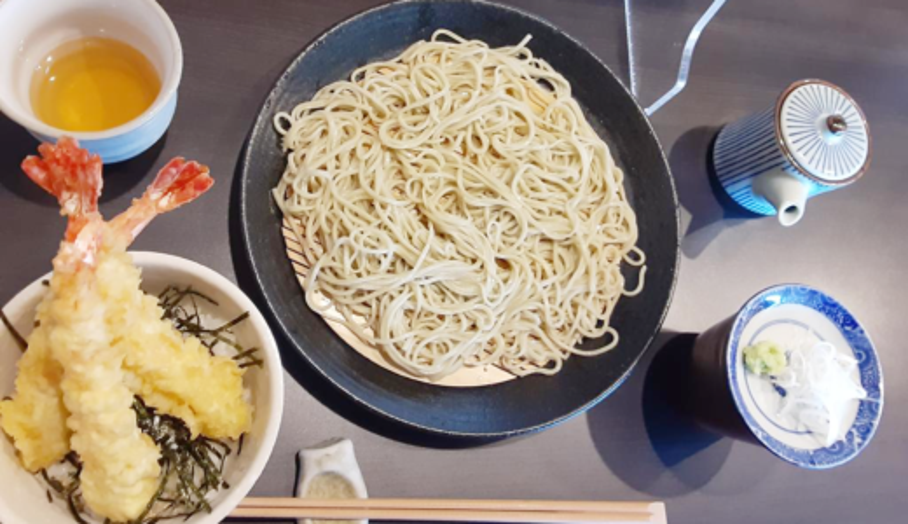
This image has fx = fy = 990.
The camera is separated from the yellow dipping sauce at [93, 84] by 19.8 in.
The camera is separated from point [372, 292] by 21.4 in.
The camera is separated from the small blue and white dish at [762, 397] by 22.0 in.
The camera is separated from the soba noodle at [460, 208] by 22.7 in.
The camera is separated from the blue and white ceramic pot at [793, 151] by 22.6 in.
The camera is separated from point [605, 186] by 23.7 in.
